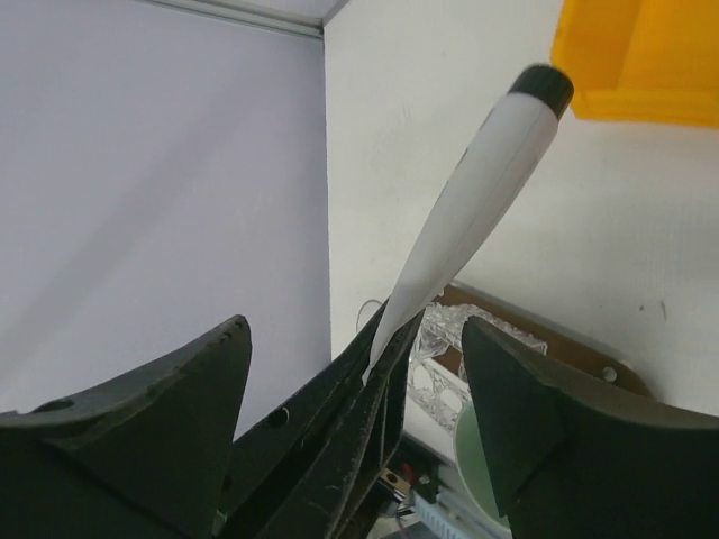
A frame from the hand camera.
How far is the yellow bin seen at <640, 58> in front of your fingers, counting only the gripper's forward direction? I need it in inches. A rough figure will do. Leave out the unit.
10

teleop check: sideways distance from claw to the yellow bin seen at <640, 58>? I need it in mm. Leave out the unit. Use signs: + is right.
+220

